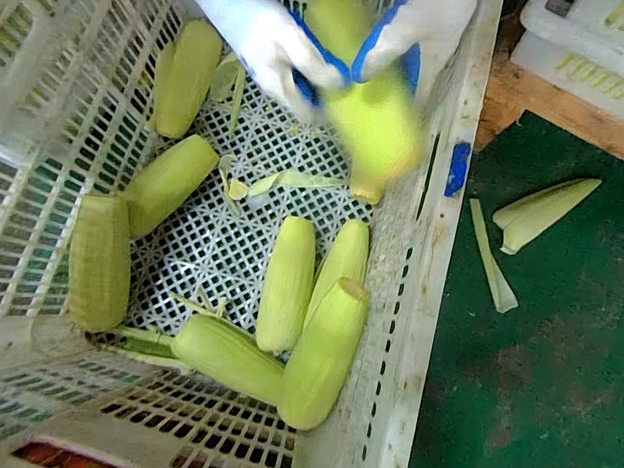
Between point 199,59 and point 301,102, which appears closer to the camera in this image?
point 301,102

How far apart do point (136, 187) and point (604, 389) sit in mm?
742

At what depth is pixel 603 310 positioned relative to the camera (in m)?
0.532

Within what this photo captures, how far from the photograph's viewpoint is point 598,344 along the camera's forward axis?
20.84 inches

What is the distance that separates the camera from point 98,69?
16.88 inches

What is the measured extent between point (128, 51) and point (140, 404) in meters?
0.445

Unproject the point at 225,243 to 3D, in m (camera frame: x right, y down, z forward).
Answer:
(-0.135, 0.015, 0.545)

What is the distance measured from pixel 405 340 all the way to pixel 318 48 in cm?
23.1

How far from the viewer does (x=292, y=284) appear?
468mm

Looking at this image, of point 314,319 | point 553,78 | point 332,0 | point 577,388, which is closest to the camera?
point 332,0

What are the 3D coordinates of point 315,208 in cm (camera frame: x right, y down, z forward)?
(0.6, -4.1, 55.6)

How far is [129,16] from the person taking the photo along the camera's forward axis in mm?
457

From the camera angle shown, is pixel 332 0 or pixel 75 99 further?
pixel 75 99

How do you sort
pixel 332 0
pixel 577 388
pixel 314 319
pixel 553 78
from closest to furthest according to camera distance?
pixel 332 0 → pixel 314 319 → pixel 553 78 → pixel 577 388

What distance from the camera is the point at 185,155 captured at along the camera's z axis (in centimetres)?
51.8

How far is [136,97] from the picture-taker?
0.511m

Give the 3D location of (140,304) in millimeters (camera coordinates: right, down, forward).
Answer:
(-259, 106, 526)

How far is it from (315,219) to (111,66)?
34.2cm

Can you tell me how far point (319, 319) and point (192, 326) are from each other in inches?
7.91

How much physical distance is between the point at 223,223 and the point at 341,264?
20.4 cm

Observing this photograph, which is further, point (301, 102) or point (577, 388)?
point (577, 388)

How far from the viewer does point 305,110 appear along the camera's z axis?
329 millimetres

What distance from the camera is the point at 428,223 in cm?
24.1
